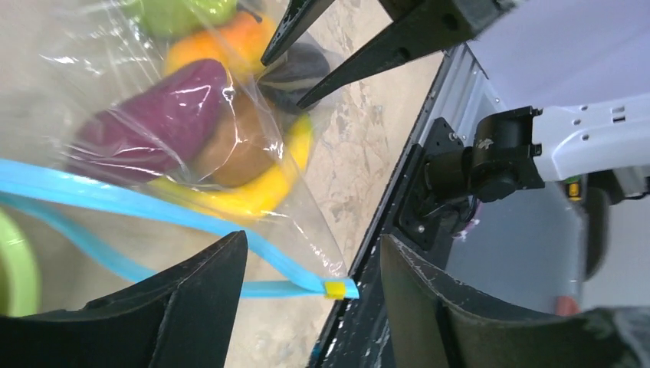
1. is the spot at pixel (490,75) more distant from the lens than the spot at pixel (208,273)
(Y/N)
Y.
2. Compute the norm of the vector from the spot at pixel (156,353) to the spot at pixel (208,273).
Approx. 3.1 cm.
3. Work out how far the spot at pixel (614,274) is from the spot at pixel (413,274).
Approx. 119.2 cm.
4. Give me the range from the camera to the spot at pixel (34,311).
Approx. 14.6 cm.
